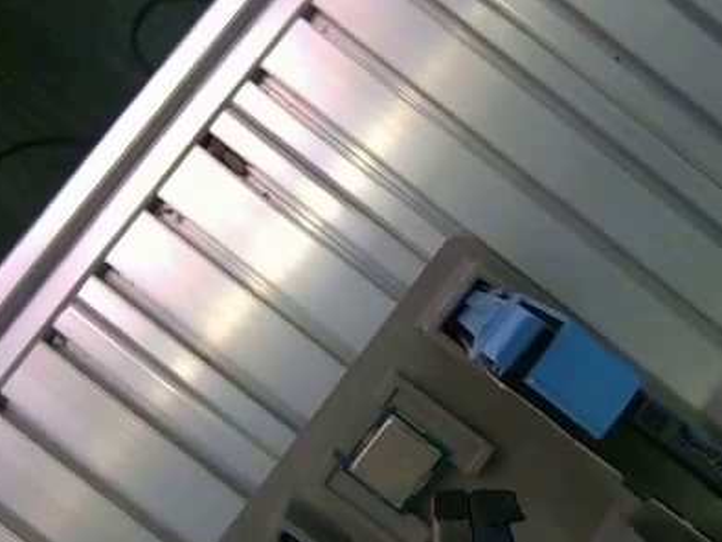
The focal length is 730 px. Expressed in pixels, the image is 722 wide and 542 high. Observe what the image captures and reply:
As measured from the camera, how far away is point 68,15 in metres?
1.197

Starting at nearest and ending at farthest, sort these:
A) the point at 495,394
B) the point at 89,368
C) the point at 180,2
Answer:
the point at 495,394 → the point at 89,368 → the point at 180,2

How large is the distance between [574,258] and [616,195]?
0.037 metres

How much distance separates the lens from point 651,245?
0.347 meters

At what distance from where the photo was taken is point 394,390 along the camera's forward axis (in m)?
0.337

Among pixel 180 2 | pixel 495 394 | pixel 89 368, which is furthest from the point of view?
pixel 180 2

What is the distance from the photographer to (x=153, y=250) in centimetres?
36.1

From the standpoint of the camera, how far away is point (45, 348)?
0.365 m

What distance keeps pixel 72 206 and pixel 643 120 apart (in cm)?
28.2

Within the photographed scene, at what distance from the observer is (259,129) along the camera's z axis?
359mm

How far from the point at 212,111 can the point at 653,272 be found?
0.754 feet

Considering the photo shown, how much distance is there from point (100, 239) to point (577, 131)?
0.238 m

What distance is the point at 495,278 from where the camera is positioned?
338 mm

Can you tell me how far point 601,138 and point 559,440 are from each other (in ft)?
0.487

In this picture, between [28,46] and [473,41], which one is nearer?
[473,41]

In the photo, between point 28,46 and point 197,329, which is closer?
point 197,329

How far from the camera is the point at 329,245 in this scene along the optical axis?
35.7 cm

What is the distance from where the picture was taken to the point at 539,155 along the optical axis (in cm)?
35.0

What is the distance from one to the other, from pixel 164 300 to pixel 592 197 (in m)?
0.214

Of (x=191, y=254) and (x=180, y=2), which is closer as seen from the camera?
(x=191, y=254)

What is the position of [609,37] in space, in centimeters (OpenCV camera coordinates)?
(12.4, -11.6, 35.0)

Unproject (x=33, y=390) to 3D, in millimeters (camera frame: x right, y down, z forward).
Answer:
(-156, 57, 365)

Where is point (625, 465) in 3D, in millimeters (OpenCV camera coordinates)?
(73, 53, 196)
